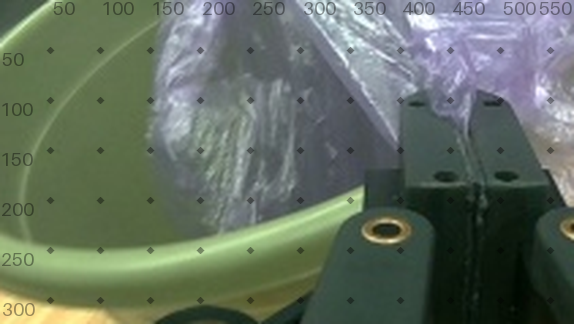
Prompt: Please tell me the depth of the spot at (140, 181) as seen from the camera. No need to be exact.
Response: about 27 centimeters

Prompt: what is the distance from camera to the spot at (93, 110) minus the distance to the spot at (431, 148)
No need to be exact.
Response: about 17 centimeters

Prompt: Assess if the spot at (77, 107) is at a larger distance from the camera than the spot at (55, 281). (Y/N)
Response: Y

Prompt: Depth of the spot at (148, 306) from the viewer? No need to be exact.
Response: about 12 centimeters

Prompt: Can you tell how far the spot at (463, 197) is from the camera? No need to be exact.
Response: about 8 centimeters

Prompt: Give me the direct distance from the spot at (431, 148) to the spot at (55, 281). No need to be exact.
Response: about 8 centimeters

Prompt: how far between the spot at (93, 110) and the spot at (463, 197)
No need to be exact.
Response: about 21 centimeters

